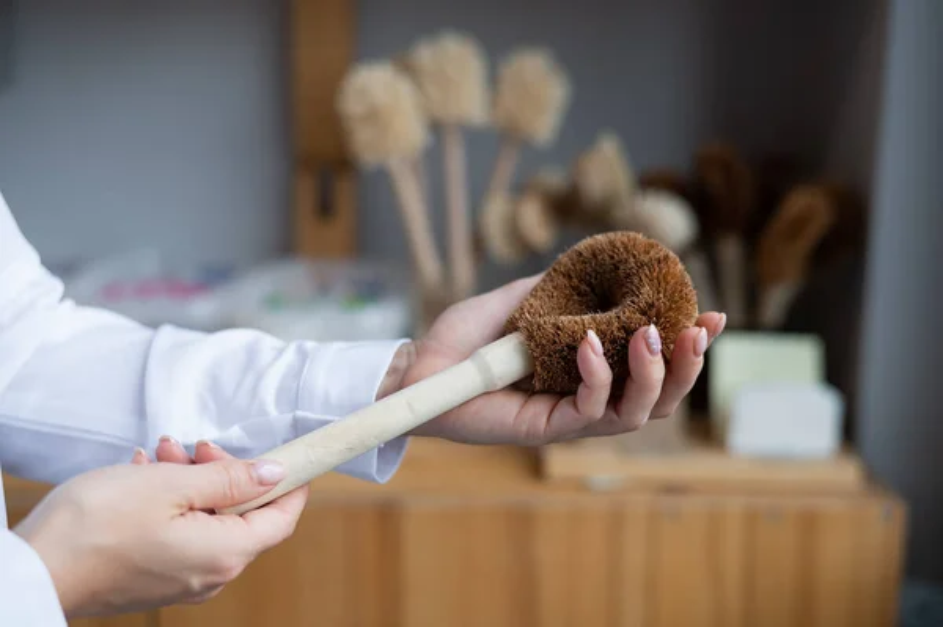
bigger in real life the white box or the natural bristle brush at (x=527, y=349)	The natural bristle brush
camera-to-white box distance	122.5 centimetres
